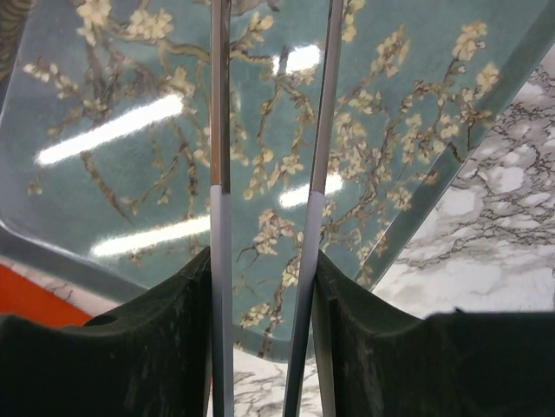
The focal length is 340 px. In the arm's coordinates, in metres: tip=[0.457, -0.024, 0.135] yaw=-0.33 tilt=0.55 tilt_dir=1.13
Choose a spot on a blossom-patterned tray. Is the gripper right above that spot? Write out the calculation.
Blossom-patterned tray: at (105, 151)
Where the gripper would land: (263, 190)
Error right in the picture ≈ -0.109 m
Error up in the picture ≈ 0.032 m
Picture right, in the arm's axes = (cos(yaw), sin(yaw)) = (cos(-0.33), sin(-0.33)) = (0.946, -0.324)
Picture up, in the arm's axes = (-sin(yaw), cos(yaw)) = (0.324, 0.946)
Move = error right × picture right + error up × picture up = -0.109 × (0.946, -0.324) + 0.032 × (0.324, 0.946) = (-0.093, 0.066) m
Goal = tip + move = (0.457, -0.024) + (-0.093, 0.066) = (0.364, 0.042) m
Length of the move = √((-0.093)² + 0.066²) = 0.114 m
Lined up (within 0.02 m)? 0.114 ≥ 0.02, so no
